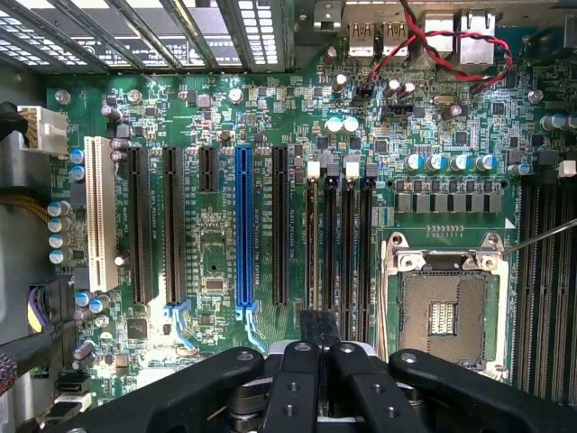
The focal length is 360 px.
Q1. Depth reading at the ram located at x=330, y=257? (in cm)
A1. 20.4 cm

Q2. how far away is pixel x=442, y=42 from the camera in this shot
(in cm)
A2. 16.9 cm

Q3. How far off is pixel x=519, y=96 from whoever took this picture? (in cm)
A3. 19.9 cm

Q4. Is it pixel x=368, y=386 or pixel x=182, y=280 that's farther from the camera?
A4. Pixel x=182, y=280

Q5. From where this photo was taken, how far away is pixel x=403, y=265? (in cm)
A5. 20.0 cm

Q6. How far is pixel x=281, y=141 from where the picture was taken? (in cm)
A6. 20.2 cm

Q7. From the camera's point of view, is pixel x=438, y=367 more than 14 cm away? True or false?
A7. False

